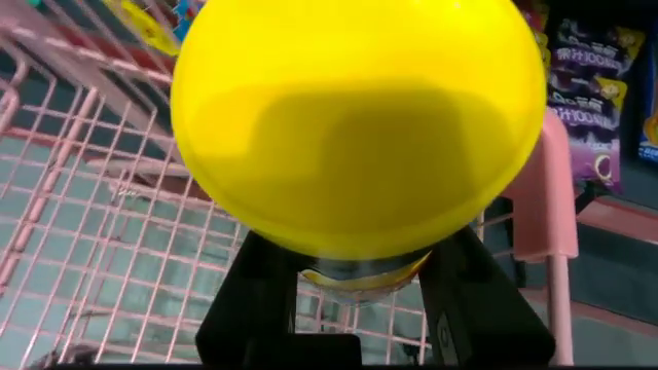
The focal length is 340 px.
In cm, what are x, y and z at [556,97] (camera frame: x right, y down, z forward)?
(29.8, -12.4, 43.1)

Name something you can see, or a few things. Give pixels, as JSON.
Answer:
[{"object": "yellow lid", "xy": [360, 113]}]

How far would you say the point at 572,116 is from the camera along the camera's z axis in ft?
1.375

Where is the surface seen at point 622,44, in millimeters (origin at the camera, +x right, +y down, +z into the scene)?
(409, -206, 461)

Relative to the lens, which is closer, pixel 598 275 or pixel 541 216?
pixel 541 216

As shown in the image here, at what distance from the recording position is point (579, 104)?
433 mm

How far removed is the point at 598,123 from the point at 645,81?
3.75 inches

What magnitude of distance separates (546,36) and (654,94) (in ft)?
0.490

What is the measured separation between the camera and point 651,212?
41.0cm

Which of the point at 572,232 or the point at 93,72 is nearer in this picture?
the point at 572,232

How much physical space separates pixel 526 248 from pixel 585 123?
0.357 metres

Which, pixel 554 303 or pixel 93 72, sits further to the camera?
pixel 93 72

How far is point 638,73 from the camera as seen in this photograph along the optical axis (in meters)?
0.447

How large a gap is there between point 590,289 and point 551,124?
0.880m

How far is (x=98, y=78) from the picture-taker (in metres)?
0.301

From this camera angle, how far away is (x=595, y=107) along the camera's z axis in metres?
0.433

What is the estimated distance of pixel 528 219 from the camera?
16.7 cm

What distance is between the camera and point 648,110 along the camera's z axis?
0.420 m
